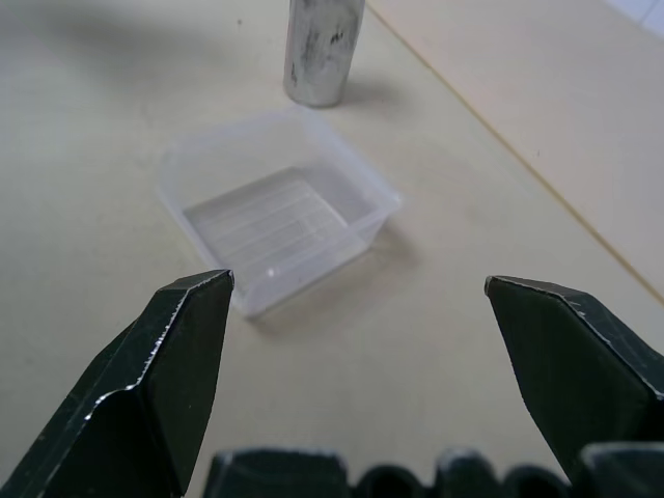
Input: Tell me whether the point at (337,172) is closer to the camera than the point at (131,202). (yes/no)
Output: no
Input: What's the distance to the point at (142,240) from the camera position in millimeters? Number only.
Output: 244
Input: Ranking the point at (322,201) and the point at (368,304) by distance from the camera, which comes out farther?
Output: point at (322,201)
